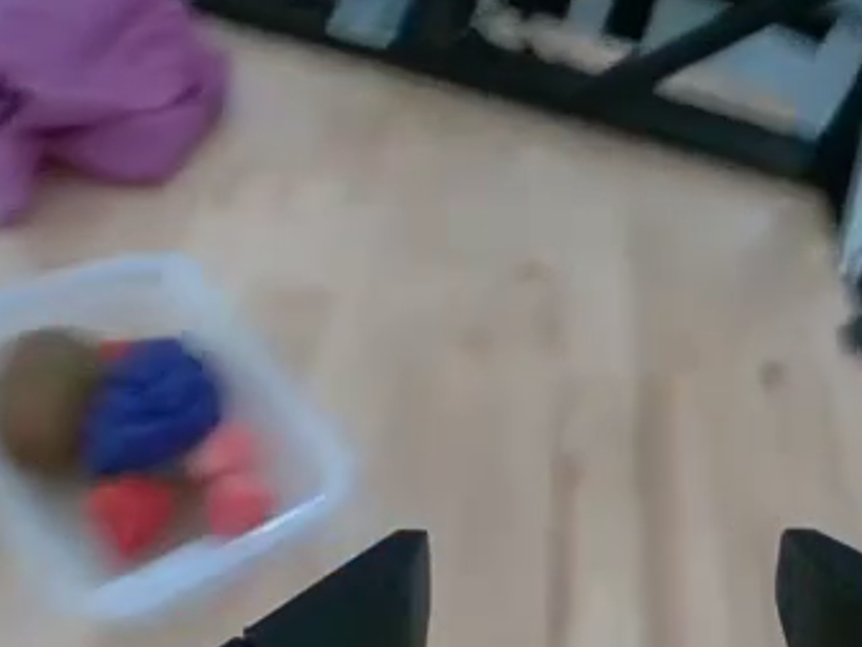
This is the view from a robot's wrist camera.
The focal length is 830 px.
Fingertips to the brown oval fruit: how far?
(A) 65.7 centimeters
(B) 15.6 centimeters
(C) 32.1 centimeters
(C)
